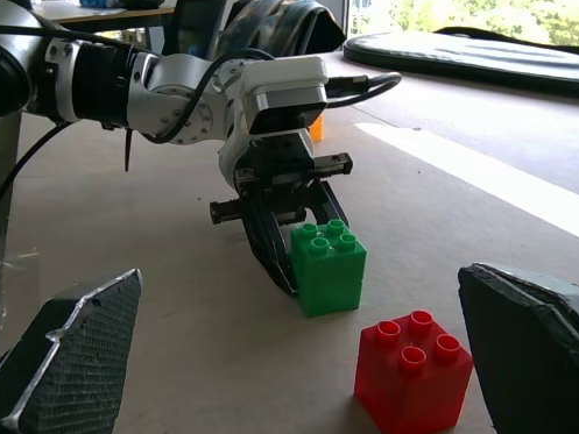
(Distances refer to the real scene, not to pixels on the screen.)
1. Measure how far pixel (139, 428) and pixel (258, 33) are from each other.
97.0 cm.
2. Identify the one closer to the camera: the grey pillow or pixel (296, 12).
No grey pillow visible.
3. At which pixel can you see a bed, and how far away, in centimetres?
Not in view.
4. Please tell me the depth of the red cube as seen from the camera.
16.5 cm.
